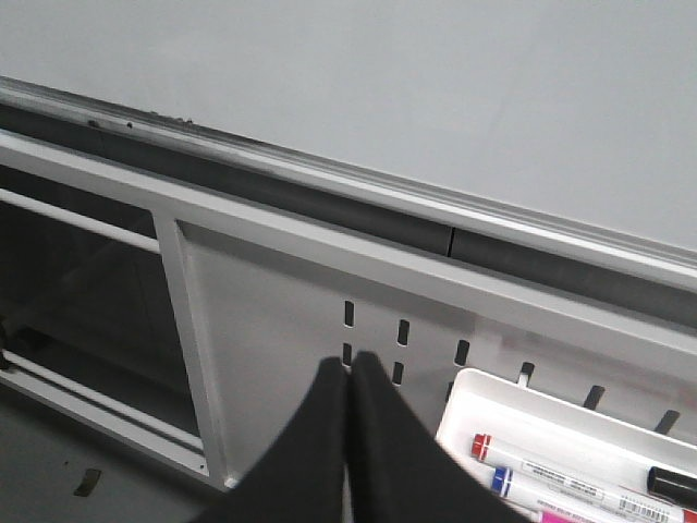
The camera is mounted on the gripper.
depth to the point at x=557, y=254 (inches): 10.7
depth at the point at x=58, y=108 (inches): 14.0
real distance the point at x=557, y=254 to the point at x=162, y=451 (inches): 20.9
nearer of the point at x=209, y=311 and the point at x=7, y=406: point at x=209, y=311
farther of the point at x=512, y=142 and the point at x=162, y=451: point at x=162, y=451
